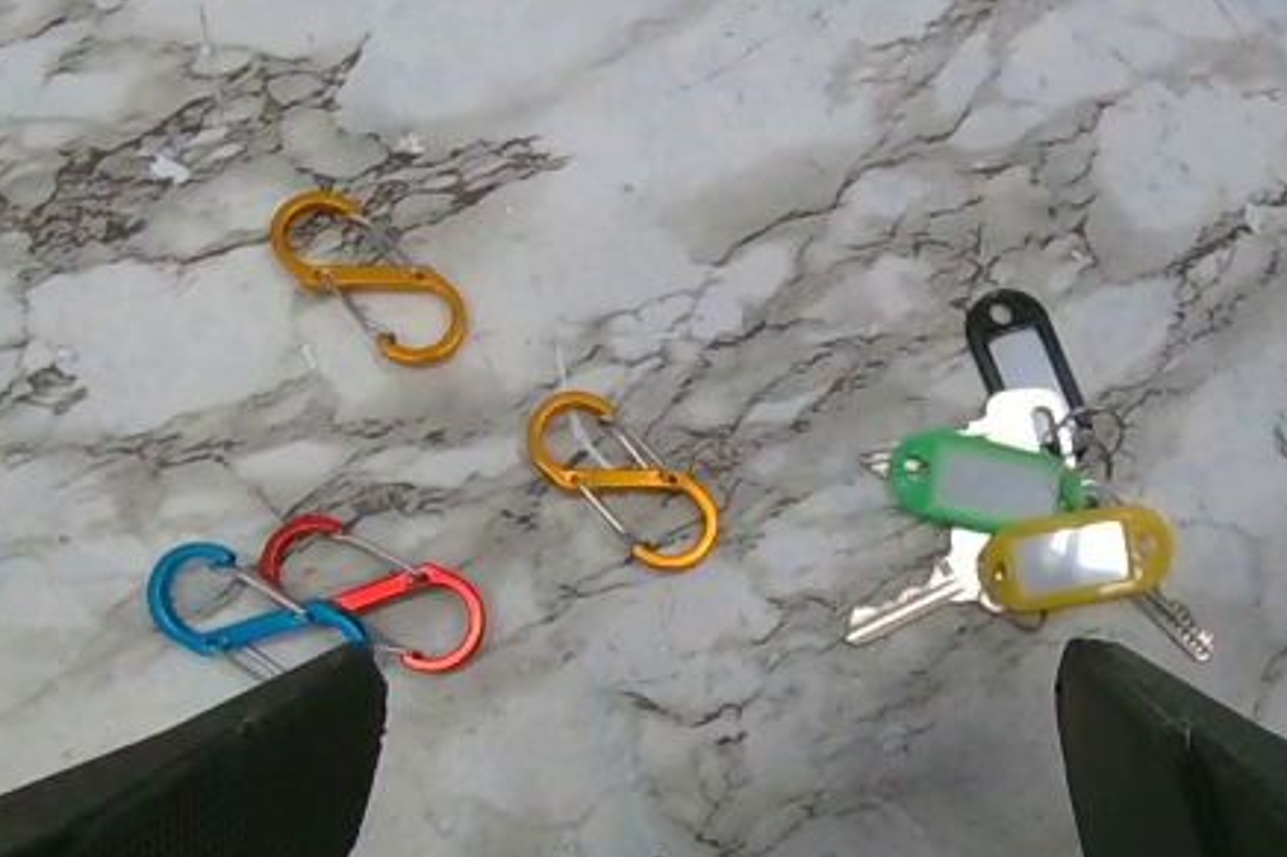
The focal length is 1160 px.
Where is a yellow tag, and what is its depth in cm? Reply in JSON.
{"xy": [1097, 555], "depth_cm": 28.1}
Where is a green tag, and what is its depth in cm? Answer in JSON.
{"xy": [952, 478], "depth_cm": 28.0}
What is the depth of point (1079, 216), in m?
0.308
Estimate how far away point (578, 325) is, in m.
0.278
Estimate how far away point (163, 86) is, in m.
0.274
